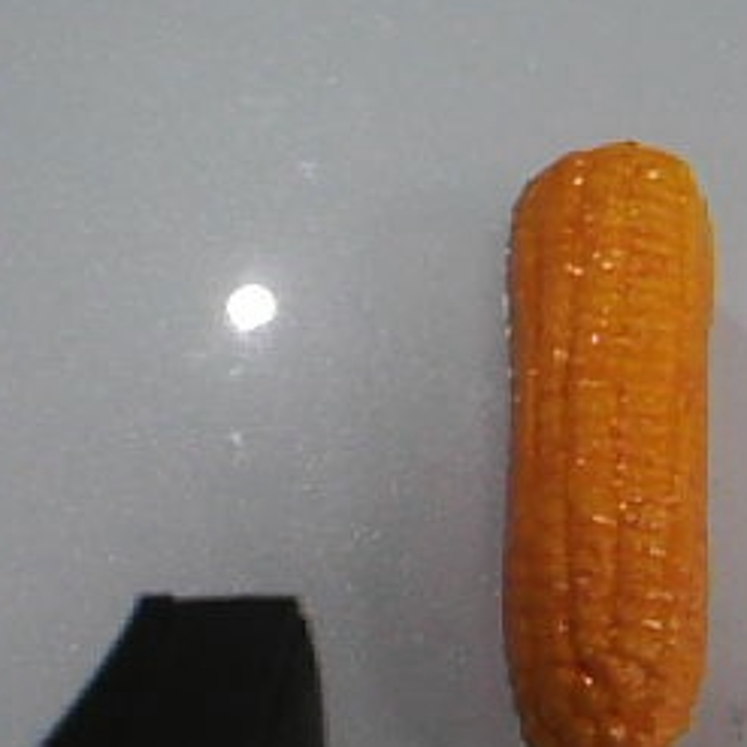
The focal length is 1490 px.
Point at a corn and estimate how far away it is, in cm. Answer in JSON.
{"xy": [609, 225], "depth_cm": 30.2}
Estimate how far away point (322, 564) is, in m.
0.32
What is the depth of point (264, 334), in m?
0.34
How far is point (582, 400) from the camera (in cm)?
28.4
